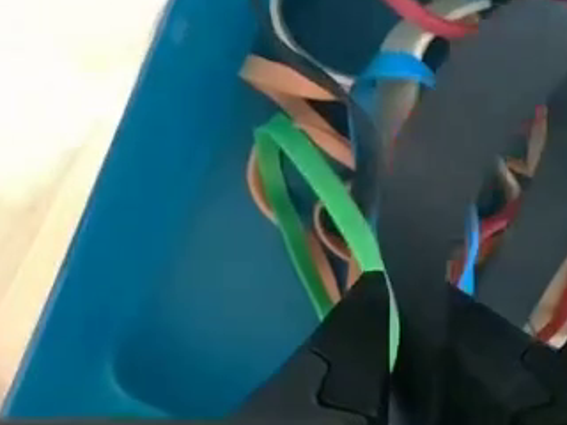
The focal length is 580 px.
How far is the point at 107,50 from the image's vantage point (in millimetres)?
160

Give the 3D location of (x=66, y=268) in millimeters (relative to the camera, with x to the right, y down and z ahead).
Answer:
(-39, 10, 108)

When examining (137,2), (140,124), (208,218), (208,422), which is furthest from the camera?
(208,218)

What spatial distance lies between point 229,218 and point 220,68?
5.0 cm

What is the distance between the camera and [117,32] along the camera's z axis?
0.519ft

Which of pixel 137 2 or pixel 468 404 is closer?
pixel 468 404

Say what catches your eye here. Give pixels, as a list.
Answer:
- wide dark grey rubber band [507,147]

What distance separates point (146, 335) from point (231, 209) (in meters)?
0.052

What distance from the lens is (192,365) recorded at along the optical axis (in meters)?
0.193

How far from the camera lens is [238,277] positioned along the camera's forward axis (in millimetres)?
181

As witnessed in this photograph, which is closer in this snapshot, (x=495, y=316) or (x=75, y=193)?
(x=495, y=316)

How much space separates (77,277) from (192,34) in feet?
0.170

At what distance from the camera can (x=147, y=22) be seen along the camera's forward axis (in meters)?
0.156

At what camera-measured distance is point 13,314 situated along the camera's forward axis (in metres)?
0.191

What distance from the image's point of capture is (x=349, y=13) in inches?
5.96

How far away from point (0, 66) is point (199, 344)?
0.329ft

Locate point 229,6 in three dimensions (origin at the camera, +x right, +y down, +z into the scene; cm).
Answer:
(-1.1, -4.3, 12.0)

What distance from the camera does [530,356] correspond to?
0.068m
